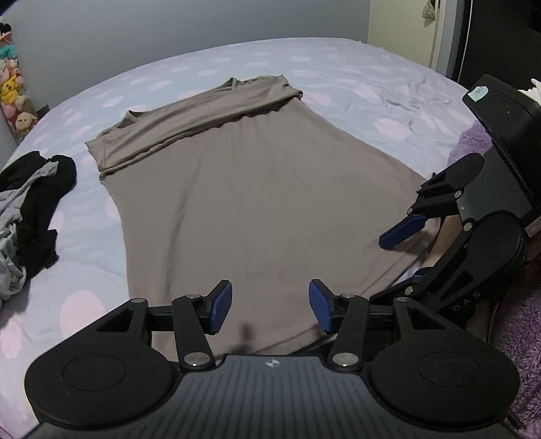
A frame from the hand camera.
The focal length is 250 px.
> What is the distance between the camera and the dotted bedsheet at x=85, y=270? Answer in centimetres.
21.5
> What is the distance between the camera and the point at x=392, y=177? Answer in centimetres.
29.0
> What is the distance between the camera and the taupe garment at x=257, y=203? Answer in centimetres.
27.7
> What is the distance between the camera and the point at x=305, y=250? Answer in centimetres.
23.7
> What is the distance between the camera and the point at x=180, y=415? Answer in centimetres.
3.9
